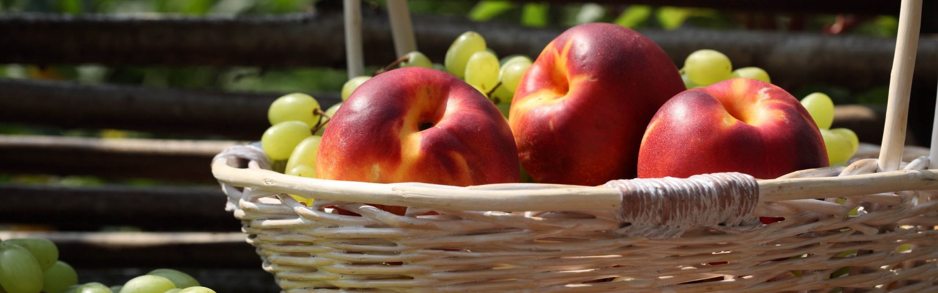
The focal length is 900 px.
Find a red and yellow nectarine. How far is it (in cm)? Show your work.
Pixel: (731, 132)
Edges: (641, 140), (818, 131)
Apparent size = √((818 − 641)² + (140 − 131)²) = 177 px
Real size ≈ 7.0 cm
Depth = focal length × real size ÷ apparent size = 900 × 7.0 ÷ 177 = 35.6 cm
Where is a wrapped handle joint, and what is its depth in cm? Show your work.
Pixel: (686, 205)
Edges: (621, 208), (758, 199)
Apparent size = √((758 − 621)² + (208 − 199)²) = 137 px
Real size ≈ 4.7 cm
Depth = focal length × real size ÷ apparent size = 900 × 4.7 ÷ 137 = 30.9 cm
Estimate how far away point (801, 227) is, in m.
0.322
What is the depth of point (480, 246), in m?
0.317
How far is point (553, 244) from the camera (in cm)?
31.5
